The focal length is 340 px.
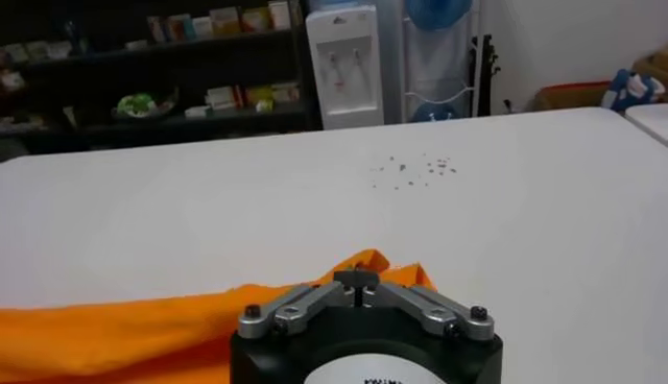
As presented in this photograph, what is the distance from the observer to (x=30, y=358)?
27.6cm

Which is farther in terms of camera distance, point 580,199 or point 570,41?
point 570,41

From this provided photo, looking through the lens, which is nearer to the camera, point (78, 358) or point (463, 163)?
point (78, 358)

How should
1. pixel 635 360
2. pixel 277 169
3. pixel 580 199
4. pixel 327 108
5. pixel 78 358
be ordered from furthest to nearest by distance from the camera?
pixel 327 108 → pixel 277 169 → pixel 580 199 → pixel 78 358 → pixel 635 360

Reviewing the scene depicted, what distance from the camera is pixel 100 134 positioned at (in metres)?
1.915

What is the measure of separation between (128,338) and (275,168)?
1.033ft

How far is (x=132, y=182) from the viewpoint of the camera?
581 mm

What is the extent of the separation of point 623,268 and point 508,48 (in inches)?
70.45

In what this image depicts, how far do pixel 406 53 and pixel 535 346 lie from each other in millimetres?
1785

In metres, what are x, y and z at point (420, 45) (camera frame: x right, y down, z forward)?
(0.432, -0.777, 1.788)

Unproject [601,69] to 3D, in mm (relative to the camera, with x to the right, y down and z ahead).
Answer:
(1370, -644, 1758)

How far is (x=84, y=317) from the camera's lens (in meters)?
0.309

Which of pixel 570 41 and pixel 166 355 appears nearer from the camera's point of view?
pixel 166 355

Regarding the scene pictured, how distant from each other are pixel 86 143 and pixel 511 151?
7.577ft

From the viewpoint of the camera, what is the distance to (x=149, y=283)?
0.370m

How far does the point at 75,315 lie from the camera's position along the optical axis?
0.312 m

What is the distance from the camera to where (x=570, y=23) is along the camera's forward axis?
1.664m

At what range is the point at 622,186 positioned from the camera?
387 mm

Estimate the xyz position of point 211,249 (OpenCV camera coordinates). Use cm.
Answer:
(-14.9, 6.7, 40.2)

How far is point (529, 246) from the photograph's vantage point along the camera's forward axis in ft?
1.097

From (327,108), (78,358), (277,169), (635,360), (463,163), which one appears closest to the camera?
(635,360)

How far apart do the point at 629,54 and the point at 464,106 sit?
88.1 centimetres

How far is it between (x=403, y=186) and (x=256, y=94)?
163.8 cm
